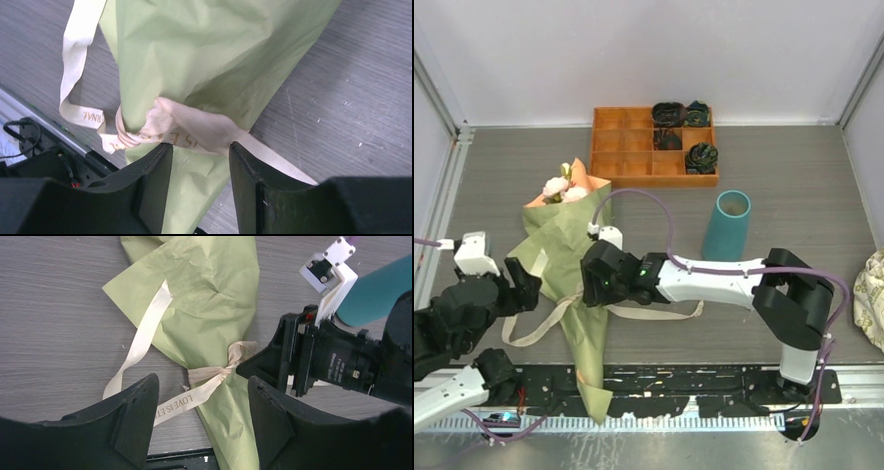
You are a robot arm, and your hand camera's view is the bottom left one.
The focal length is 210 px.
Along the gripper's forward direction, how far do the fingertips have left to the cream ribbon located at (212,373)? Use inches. 3 in along the approach axis.
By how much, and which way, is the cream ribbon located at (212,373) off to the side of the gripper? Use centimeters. 1 cm to the right, more or less.
